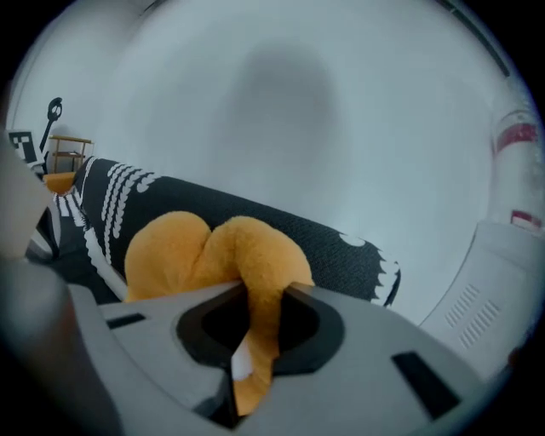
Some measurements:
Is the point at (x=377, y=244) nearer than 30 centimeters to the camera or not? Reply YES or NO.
YES

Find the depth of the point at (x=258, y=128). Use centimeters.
18.7 centimeters

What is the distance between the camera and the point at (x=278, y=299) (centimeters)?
8.4 centimeters

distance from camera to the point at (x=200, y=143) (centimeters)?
21.7 centimeters

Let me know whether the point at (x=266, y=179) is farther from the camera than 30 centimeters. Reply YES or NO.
NO

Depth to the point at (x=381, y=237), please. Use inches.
6.8 inches

